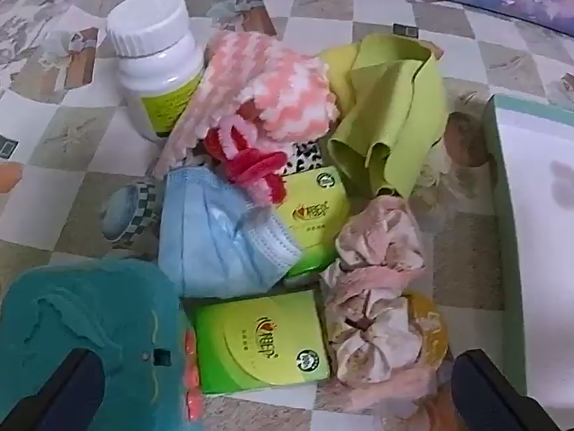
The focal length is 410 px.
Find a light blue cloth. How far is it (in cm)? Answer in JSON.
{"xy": [218, 244], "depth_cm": 21.3}
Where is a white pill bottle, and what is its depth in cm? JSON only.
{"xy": [160, 66], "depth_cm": 22.4}
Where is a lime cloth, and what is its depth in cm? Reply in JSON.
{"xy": [385, 81], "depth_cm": 23.6}
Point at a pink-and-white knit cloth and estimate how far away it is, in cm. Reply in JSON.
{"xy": [256, 78], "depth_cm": 19.7}
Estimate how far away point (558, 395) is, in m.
0.19
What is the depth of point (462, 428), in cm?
19.1
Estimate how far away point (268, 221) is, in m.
0.21
